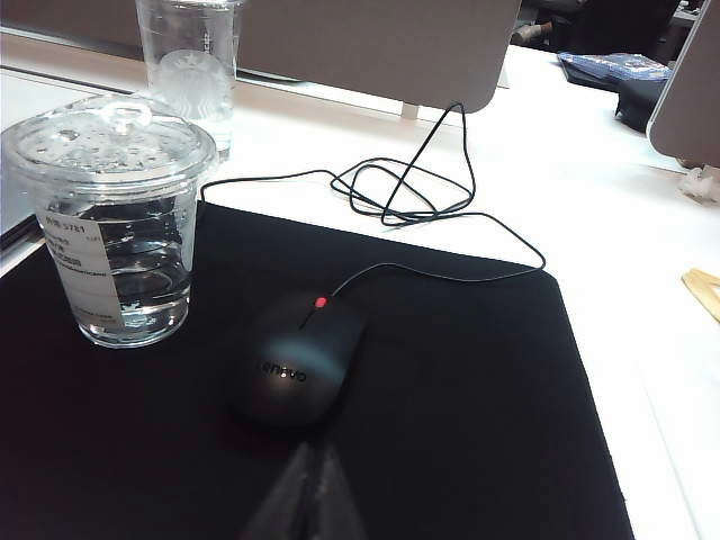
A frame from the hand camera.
Question: Estimate how far from the lens pixel column 439, row 28 is.
Answer: About 61.2 cm.

Question: From the camera, how far is pixel column 686, row 486?
Answer: About 26.6 cm.

Question: Depth to pixel column 645, row 39, please.
Answer: About 283.8 cm.

Question: depth from camera for pixel column 350, row 345
Answer: About 28.2 cm.

Question: camera to pixel column 93, row 502 distance pls
Answer: About 21.2 cm.

